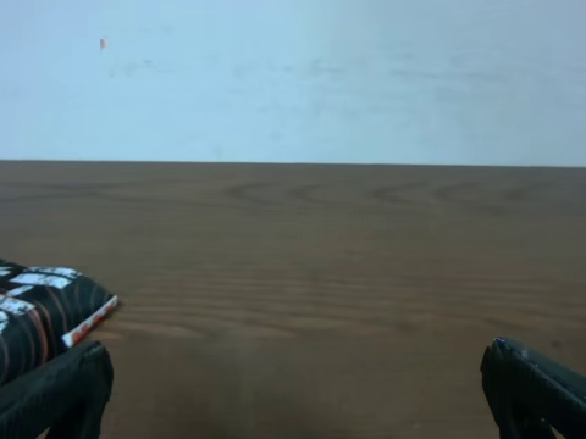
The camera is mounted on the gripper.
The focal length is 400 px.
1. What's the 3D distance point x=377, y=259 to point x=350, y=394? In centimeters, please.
around 16.5 centimeters
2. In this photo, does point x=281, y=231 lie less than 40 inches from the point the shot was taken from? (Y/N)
Y
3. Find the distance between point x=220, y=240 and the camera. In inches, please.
around 16.8 inches
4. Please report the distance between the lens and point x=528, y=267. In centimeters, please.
around 40.7 centimeters
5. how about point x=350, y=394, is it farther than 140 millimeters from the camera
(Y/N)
Y
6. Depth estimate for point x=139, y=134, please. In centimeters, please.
around 57.2 centimeters
